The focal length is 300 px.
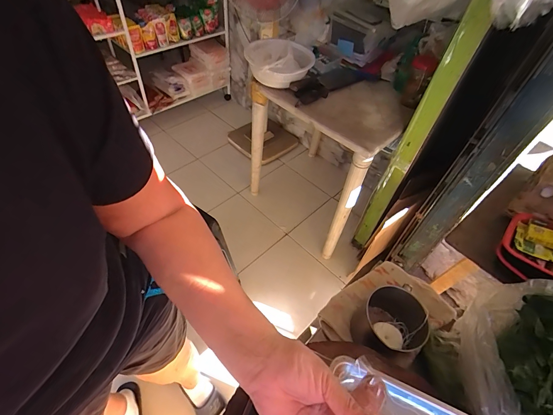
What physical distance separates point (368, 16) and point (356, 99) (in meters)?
0.348

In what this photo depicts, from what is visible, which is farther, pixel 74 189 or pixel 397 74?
pixel 397 74

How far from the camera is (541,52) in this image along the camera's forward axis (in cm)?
68.0

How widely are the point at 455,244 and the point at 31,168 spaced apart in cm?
71.0

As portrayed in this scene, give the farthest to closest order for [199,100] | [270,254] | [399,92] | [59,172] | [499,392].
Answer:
1. [199,100]
2. [270,254]
3. [399,92]
4. [499,392]
5. [59,172]

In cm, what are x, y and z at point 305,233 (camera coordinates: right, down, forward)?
(15.3, 13.7, 158.0)

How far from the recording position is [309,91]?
1.078 meters

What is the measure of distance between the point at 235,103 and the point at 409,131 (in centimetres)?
145.2

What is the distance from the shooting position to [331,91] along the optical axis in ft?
3.910

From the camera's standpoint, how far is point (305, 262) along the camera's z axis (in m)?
1.511

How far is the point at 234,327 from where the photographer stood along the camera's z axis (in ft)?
0.976

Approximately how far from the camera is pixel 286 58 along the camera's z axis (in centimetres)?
104.3

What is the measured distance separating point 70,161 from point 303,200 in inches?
62.65

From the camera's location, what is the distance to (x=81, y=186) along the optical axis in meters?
0.214

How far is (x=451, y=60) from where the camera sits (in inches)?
33.38

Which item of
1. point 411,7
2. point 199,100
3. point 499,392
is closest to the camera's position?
point 499,392

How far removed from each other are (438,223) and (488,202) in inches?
15.84

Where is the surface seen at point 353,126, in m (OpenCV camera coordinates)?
(0.272, -0.286, 1.054)

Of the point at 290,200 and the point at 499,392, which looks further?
the point at 290,200

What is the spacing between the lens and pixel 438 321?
25.03 inches

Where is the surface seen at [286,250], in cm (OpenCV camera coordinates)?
(5.1, 22.3, 154.9)

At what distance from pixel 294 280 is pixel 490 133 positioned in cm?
105.7

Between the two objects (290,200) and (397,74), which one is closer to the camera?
(397,74)
